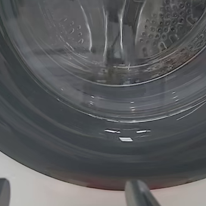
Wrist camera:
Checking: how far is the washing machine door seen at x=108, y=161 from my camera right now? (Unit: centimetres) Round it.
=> 37 centimeters
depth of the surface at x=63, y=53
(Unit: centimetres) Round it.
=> 38 centimeters
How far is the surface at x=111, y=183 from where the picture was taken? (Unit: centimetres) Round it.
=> 39 centimeters
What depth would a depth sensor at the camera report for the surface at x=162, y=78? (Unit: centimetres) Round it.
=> 40 centimeters
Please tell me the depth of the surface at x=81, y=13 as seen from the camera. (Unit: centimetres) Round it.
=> 37 centimeters
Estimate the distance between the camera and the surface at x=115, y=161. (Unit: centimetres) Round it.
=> 38 centimeters
